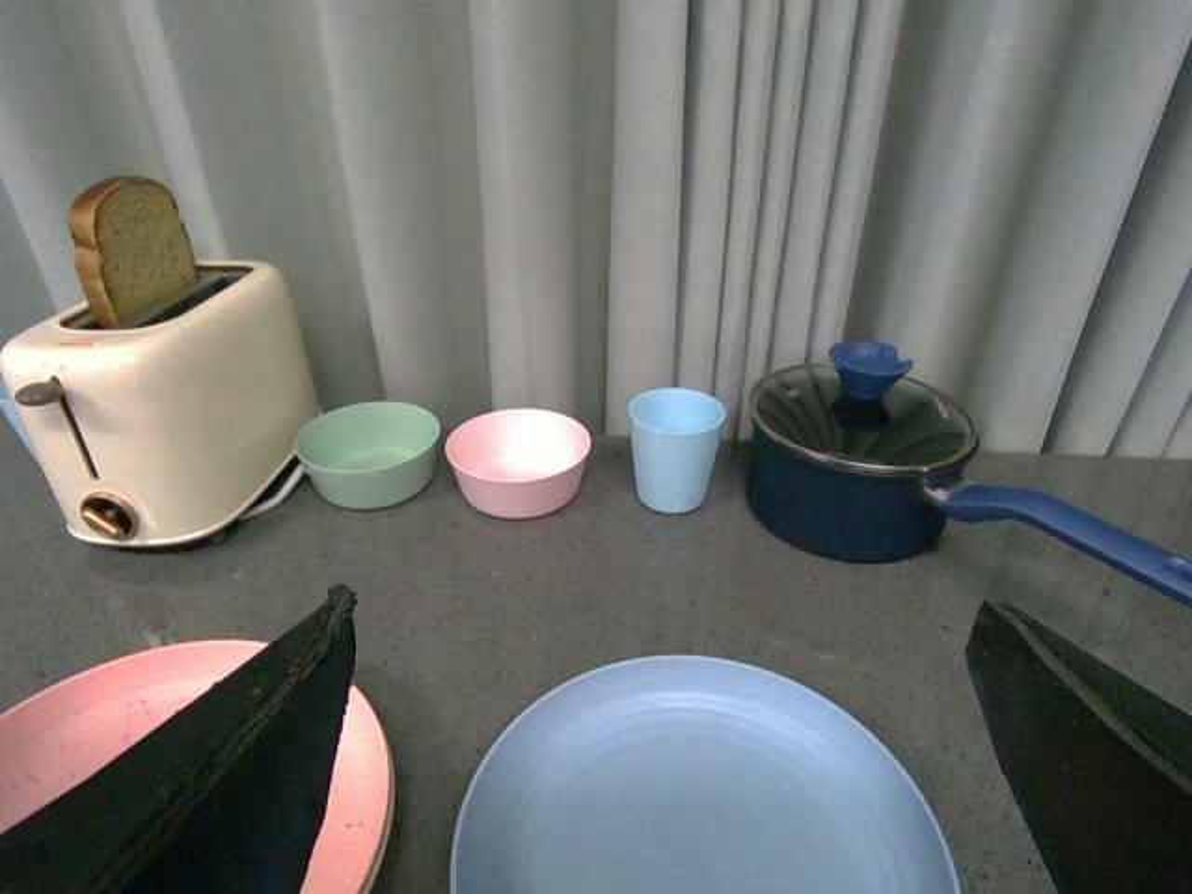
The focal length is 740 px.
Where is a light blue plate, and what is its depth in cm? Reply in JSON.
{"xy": [699, 792], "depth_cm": 37.6}
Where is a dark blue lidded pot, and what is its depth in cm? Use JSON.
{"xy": [863, 459], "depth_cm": 50.2}
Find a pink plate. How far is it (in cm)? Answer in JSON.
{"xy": [112, 729], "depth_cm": 39.1}
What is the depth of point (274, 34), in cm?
57.2
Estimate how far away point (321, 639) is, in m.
0.088
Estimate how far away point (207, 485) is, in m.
0.534
